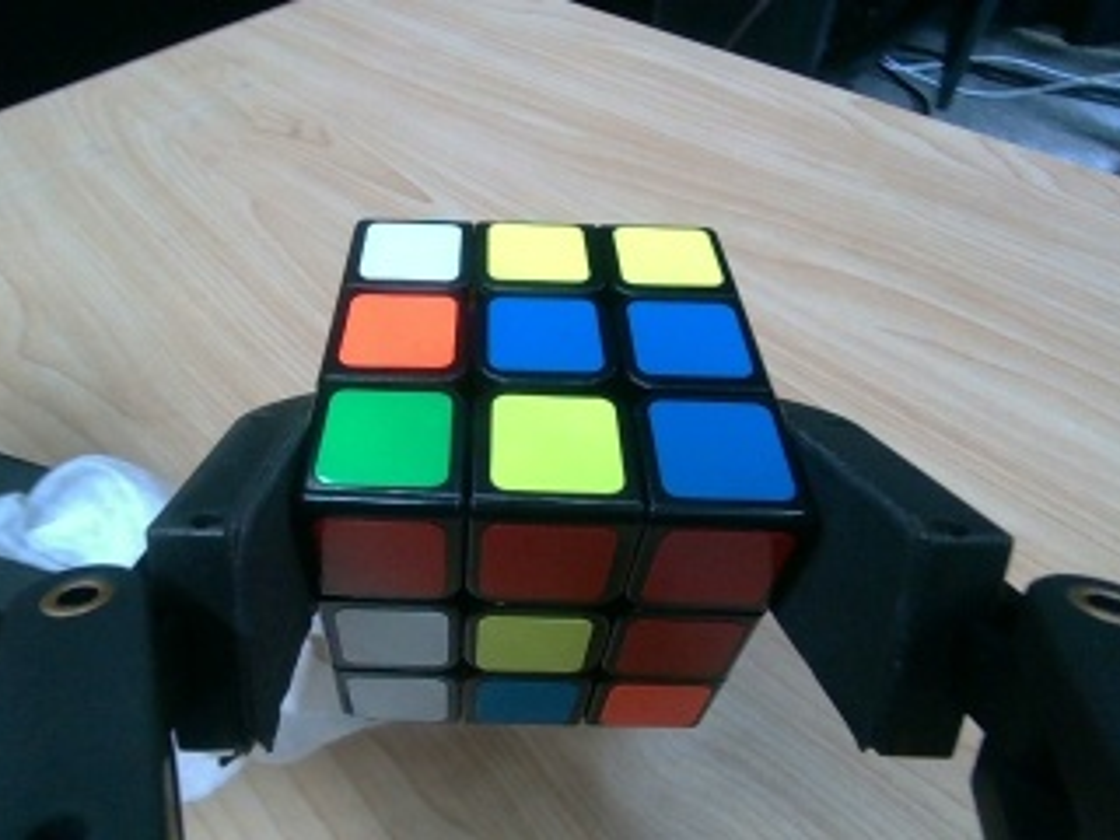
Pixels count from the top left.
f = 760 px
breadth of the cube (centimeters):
5.3
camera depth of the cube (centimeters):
8.7
